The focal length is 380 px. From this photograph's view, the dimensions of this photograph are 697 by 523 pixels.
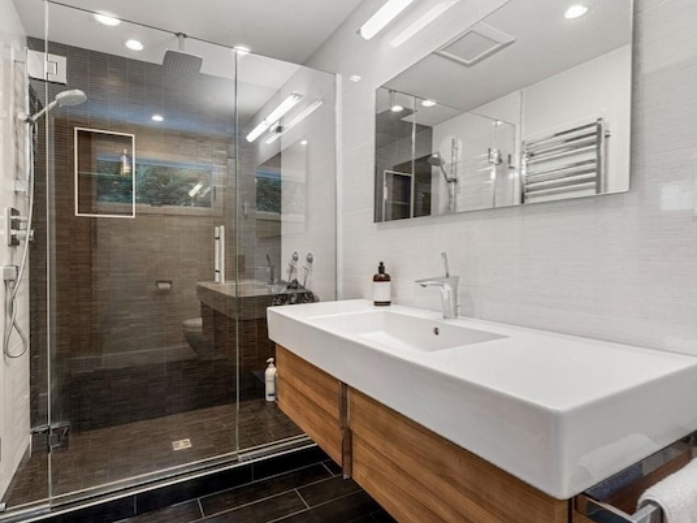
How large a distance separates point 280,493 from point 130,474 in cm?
71

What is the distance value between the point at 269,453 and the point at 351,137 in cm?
172

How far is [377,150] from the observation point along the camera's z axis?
1.84 meters

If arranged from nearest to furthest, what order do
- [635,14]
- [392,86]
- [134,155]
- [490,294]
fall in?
[635,14] < [490,294] < [392,86] < [134,155]

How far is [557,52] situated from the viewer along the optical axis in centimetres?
113

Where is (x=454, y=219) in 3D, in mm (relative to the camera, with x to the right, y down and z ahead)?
(403, -163, 1465)

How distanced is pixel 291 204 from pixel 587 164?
5.50ft

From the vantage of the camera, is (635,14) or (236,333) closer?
(635,14)

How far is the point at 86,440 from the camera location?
194cm

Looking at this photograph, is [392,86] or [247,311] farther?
[247,311]

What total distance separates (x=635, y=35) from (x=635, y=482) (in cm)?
100

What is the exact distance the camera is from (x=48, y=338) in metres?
1.88

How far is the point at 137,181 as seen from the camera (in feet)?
6.91

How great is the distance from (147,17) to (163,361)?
1.94 m

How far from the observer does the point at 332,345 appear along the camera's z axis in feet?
3.63

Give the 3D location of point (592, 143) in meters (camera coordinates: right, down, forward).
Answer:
(0.66, -0.32, 1.04)

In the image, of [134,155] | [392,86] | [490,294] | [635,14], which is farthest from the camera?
[134,155]

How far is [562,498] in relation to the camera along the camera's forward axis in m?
0.57

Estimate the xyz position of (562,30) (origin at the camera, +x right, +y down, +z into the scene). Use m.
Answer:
(0.62, -0.67, 1.12)

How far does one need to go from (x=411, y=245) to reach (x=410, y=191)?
0.23m

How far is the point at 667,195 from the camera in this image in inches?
35.3

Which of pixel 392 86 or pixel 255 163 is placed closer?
pixel 392 86

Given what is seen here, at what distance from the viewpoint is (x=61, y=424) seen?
1907 mm
